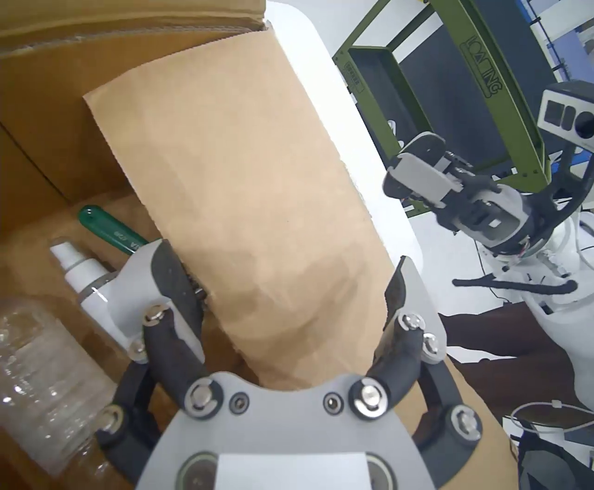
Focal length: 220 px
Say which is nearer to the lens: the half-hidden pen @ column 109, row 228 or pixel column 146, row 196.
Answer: pixel column 146, row 196
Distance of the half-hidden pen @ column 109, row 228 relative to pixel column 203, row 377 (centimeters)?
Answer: about 20.5 cm
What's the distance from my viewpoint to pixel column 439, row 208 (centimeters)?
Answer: about 18.1 cm
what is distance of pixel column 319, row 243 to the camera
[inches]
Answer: about 5.6 in
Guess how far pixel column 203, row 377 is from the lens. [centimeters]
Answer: about 6.2 cm
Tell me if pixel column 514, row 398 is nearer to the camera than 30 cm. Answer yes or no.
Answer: no
